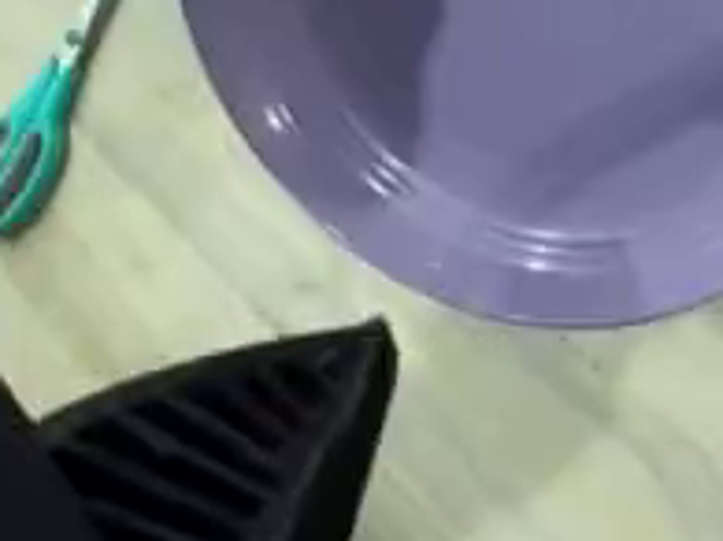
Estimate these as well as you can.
Operator: distance from camera to the spot at pixel (520, 257)?
A. 34.9 centimeters
B. 17.2 centimeters
Robot: A
Operator: The spot at pixel (335, 135) is how far from the camera?
A. 24.8 centimeters
B. 11.6 centimeters
C. 16.9 centimeters
D. 36.2 centimeters
Robot: D
Operator: For this image, determine the depth of the spot at pixel (583, 124).
A. 16.4 centimeters
B. 33.3 centimeters
Robot: B
